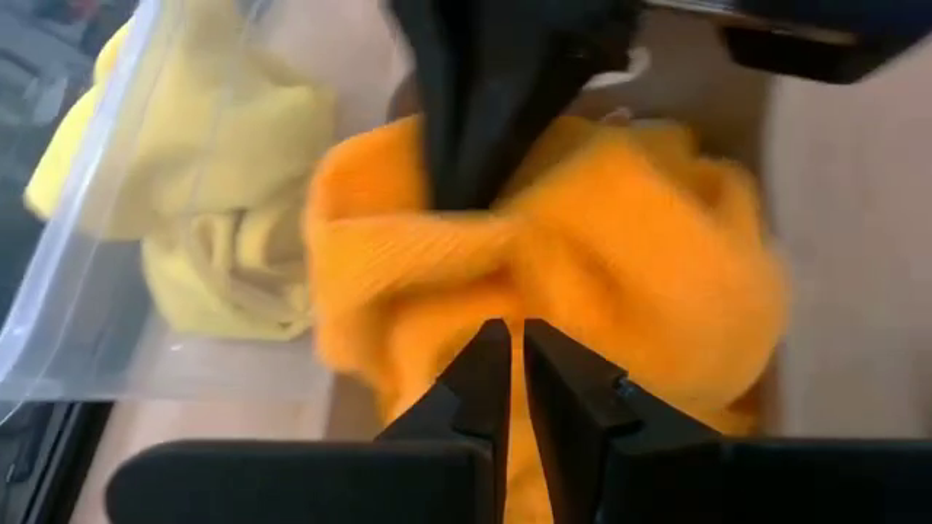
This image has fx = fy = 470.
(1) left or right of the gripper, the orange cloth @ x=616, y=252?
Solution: It's right for the orange cloth @ x=616, y=252.
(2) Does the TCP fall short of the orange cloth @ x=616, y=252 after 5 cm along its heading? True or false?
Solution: false
